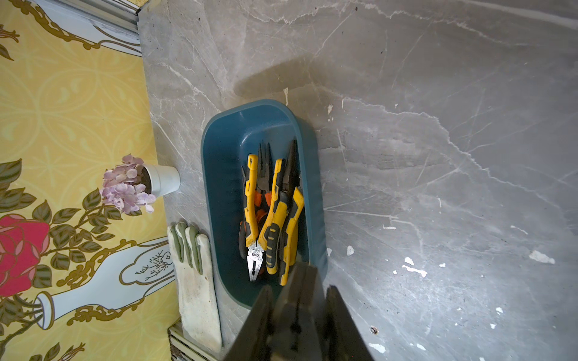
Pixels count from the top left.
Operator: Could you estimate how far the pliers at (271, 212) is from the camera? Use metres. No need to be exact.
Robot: 0.27 meters.
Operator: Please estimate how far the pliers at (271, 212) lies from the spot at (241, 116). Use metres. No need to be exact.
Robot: 0.12 meters.
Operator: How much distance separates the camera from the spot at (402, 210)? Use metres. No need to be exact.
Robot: 0.22 meters.
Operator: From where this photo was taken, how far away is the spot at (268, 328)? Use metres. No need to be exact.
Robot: 0.07 meters.
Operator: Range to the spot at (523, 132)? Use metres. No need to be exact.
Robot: 0.17 meters.
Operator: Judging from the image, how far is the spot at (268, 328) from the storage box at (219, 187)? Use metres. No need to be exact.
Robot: 0.26 meters.
